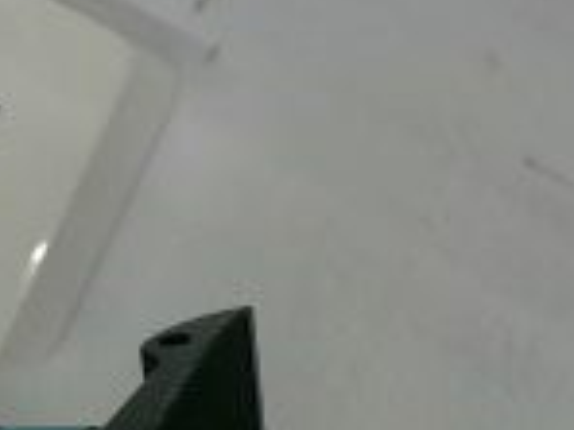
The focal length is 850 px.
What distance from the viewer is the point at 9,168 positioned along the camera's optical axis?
0.672ft

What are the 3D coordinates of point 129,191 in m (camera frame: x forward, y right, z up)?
(0.229, -0.038, 0.005)

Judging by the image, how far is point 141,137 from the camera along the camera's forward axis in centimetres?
22.1

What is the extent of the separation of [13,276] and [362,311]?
0.266 ft

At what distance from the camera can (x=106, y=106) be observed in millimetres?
201

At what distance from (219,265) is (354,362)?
43 millimetres

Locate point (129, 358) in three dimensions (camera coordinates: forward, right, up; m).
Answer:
(0.230, -0.040, -0.038)

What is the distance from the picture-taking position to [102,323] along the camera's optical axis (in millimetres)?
232

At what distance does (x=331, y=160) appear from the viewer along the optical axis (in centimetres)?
22.1

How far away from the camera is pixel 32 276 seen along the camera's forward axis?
204 mm

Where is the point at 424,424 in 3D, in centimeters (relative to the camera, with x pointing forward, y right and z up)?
(21.5, 3.6, -5.5)

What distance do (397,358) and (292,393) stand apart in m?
0.029

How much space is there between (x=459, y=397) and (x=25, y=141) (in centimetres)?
11.9

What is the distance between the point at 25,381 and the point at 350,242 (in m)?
0.093

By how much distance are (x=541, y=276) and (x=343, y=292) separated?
51 millimetres

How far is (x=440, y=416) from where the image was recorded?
0.702 feet

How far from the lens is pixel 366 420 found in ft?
0.714

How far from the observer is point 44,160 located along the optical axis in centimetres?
20.3
